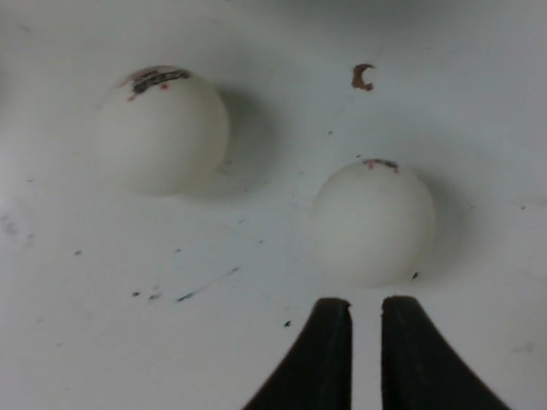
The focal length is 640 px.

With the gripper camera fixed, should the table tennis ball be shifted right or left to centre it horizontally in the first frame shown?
left
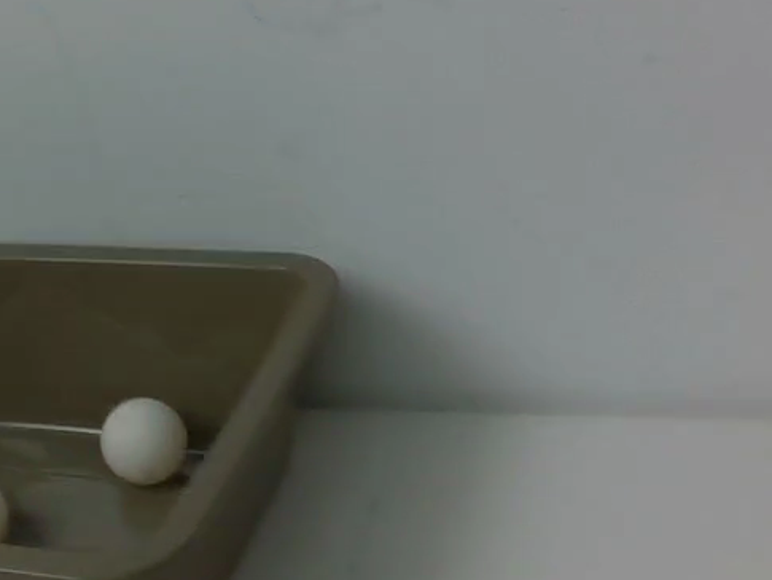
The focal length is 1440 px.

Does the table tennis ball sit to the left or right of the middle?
left
